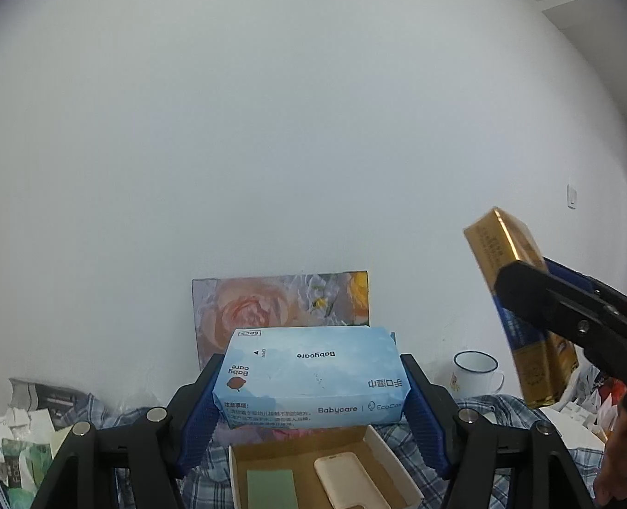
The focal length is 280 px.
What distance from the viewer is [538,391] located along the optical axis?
0.08 meters

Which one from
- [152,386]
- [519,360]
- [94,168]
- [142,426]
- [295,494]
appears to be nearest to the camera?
[142,426]

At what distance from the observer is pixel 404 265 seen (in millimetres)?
535

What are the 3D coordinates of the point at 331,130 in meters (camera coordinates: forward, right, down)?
(0.474, 0.031, -0.222)

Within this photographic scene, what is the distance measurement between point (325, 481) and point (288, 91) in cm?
63.9

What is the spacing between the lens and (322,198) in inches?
18.92

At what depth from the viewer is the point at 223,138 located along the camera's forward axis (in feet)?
1.40

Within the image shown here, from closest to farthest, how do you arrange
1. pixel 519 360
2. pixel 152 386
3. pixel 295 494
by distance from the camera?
pixel 519 360 < pixel 295 494 < pixel 152 386

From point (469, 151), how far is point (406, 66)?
0.785ft

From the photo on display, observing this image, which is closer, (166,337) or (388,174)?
(166,337)

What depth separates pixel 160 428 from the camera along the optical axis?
59mm

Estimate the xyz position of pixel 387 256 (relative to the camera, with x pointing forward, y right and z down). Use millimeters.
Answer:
(523, 138, 2)

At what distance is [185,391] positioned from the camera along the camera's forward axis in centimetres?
8.0

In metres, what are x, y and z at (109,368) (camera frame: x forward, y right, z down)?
(0.396, -0.382, 0.201)

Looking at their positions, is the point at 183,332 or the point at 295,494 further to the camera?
the point at 183,332

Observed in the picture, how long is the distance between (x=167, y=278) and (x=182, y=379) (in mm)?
186

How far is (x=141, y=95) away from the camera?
0.38 meters

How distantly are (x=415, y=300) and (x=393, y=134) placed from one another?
337 mm

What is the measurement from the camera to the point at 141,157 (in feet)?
1.29

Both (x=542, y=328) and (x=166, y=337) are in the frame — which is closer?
(x=542, y=328)

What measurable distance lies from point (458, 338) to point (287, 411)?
63.9 centimetres

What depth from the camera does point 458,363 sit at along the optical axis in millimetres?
536

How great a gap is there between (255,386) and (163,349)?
43.0 centimetres
